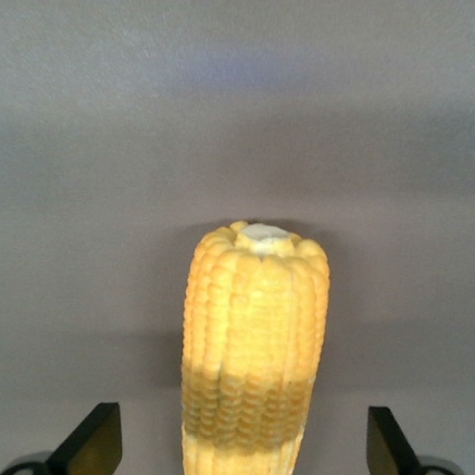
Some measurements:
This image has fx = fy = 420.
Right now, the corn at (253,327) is 50 millimetres from the gripper tips.
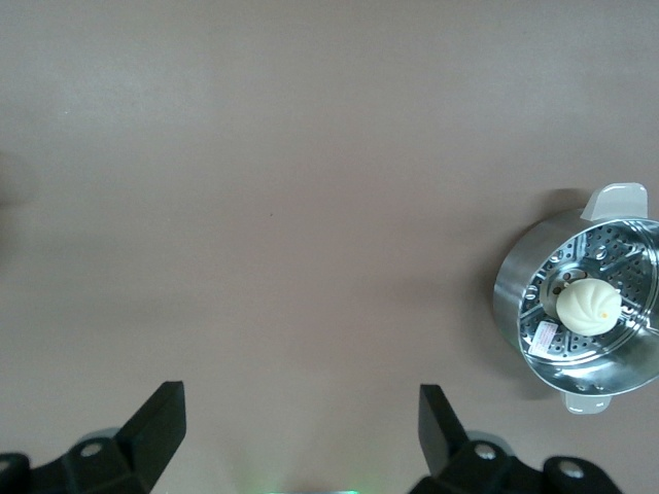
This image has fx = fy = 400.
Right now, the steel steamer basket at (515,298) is 407 millimetres from the gripper tips.
